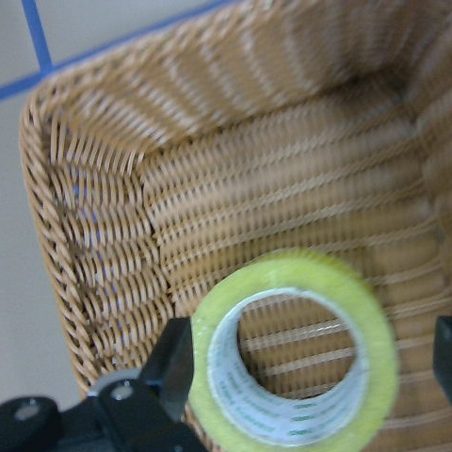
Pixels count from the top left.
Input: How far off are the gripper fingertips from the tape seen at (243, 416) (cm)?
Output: 11.0 centimeters
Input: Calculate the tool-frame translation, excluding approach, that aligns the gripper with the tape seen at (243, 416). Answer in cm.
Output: left by 3.4 centimeters / down by 8.2 centimeters
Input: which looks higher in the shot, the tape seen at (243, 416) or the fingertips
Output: the fingertips
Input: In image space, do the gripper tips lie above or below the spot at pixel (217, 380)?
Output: above
